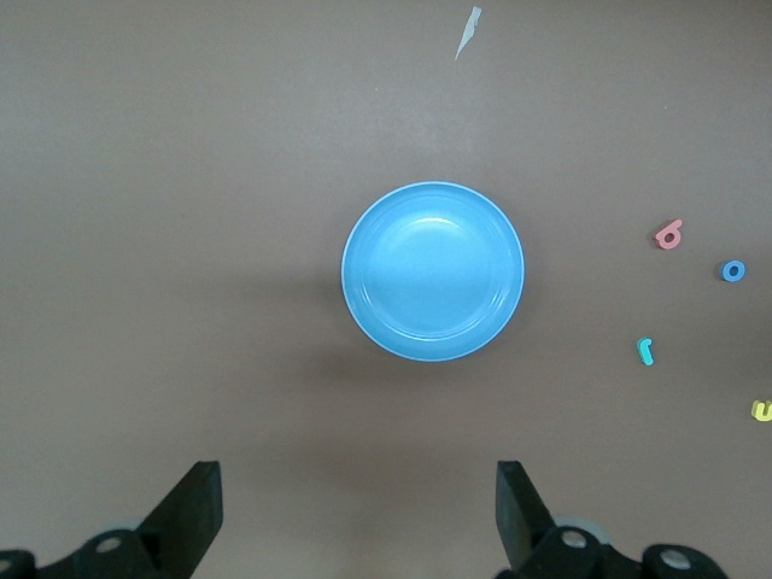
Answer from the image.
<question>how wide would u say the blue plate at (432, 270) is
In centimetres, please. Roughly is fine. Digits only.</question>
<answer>20</answer>
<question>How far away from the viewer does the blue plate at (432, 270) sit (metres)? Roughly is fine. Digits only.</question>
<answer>0.52</answer>
